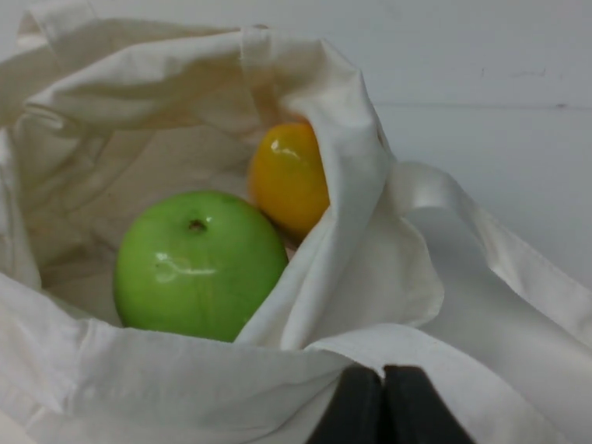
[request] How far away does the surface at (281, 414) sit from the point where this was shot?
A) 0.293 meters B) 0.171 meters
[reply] A
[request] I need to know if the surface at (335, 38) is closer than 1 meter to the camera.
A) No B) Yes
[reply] B
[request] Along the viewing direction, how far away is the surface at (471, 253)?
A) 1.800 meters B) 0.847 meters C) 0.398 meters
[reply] C
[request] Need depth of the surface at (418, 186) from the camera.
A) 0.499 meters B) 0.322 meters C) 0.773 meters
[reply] B
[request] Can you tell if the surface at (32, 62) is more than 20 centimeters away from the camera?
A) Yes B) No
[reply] A
